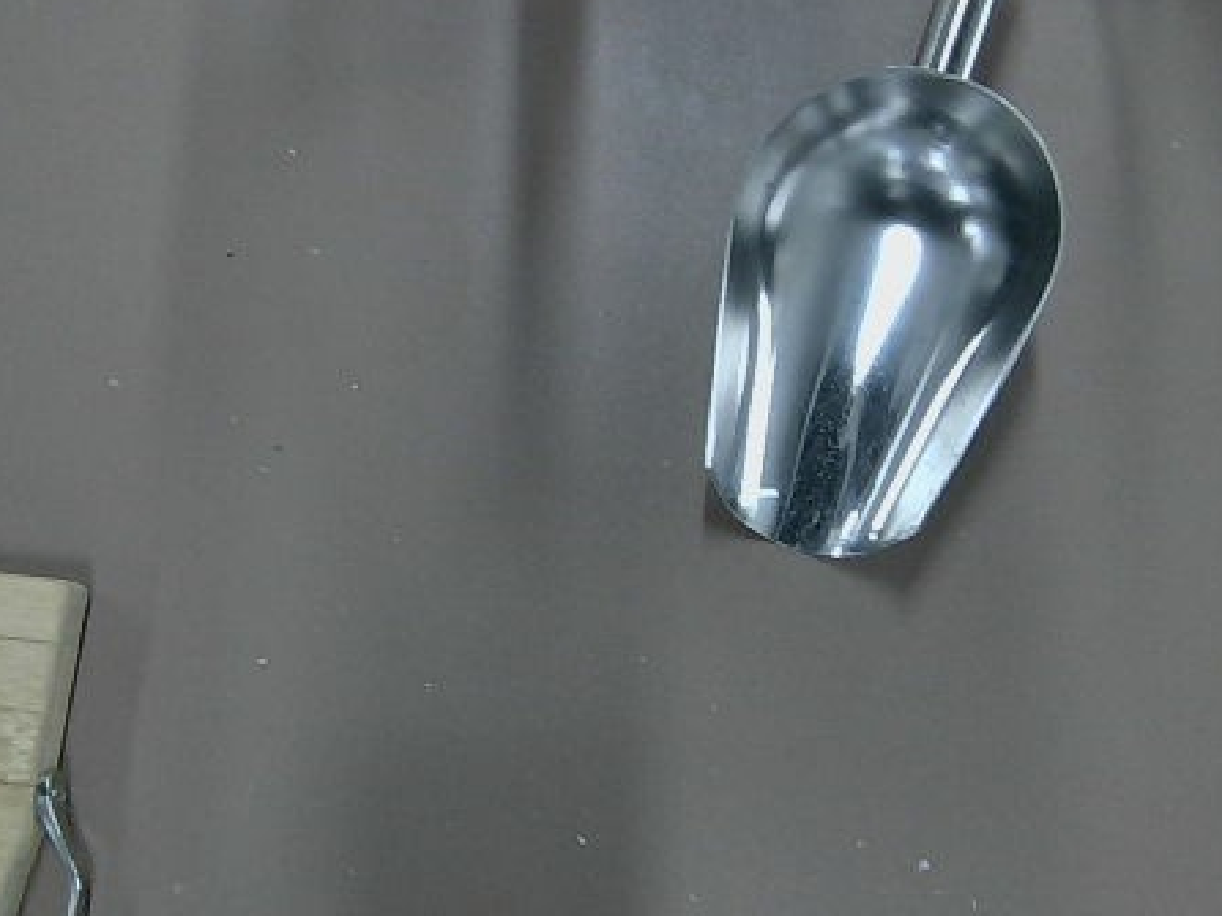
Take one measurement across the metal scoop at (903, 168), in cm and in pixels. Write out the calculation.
Physical size ≈ 9.0 cm
Endpoints: (777, 127), (1063, 222)
Size in pixels = √((1063 − 777)² + (222 − 127)²) = 301 px
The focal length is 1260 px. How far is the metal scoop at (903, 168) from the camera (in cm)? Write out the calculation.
Depth = focal length × physical size / size in pixels = 1260 × 9.0 / 301 = 37.7 cm
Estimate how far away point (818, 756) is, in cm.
39.0
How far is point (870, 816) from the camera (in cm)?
38.5
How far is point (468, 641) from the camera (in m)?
0.409
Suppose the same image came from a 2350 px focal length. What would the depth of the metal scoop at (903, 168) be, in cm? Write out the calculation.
Depth = focal length × physical size / size in pixels = 2350 × 9.0 / 301 = 70.3 cm
